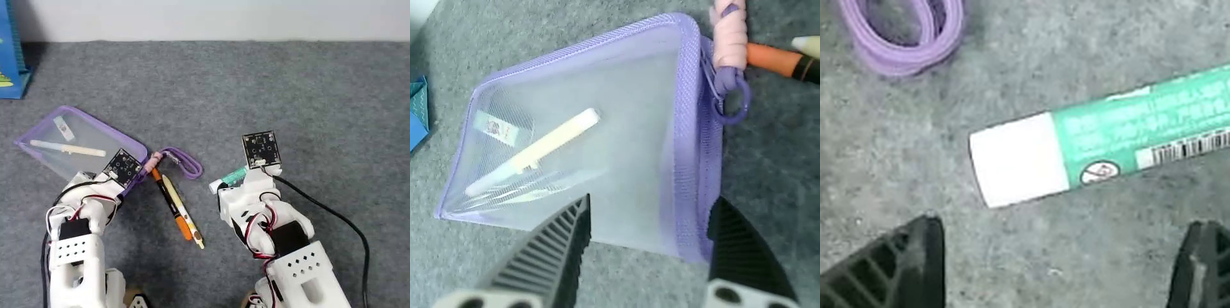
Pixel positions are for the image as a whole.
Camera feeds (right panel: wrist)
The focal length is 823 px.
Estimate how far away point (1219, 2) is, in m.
0.23
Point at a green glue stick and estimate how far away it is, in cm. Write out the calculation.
Pixel: (1144, 129)
Opposite edges: (1131, 90), (1151, 165)
Size in the image = √((1151 − 1131)² + (165 − 90)²) = 78 px
True size ≈ 1.9 cm
Depth = focal length × true size / size in the image = 823 × 1.9 / 78 = 20.0 cm
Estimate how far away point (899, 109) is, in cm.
22.9
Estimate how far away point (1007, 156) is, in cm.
20.2
